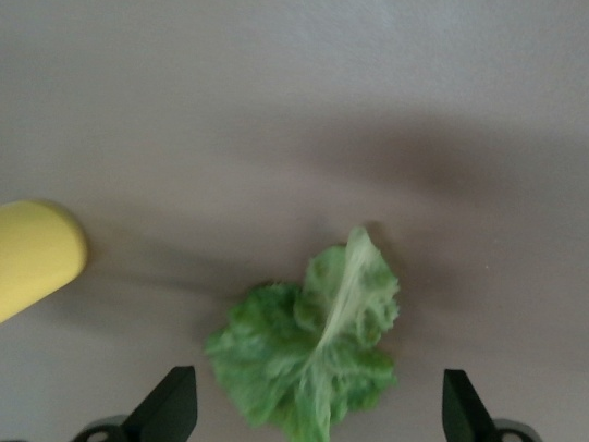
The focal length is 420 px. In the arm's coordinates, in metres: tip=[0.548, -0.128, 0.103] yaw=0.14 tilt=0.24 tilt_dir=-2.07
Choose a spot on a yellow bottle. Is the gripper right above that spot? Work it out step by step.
Yellow bottle: at (41, 240)
Going straight down, the gripper lands at: (349, 292)
Offset right in the picture ≈ -0.190 m
Offset up in the picture ≈ 0.023 m
Picture right, in the arm's axes = (cos(yaw), sin(yaw)) = (cos(0.14), sin(0.14)) = (0.990, 0.140)
Picture up, in the arm's axes = (-sin(yaw), cos(yaw)) = (-0.140, 0.990)
Move = offset right × picture right + offset up × picture up = -0.190 × (0.990, 0.140) + 0.023 × (-0.140, 0.990) = (-0.191, -0.004) m
Target = tip + move = (0.548, -0.128) + (-0.191, -0.004) = (0.357, -0.132) m
Length of the move = √((-0.191)² + (-0.004)²) = 0.191 m
Lined up (within 0.02 m)? 0.191 ≥ 0.02, so no
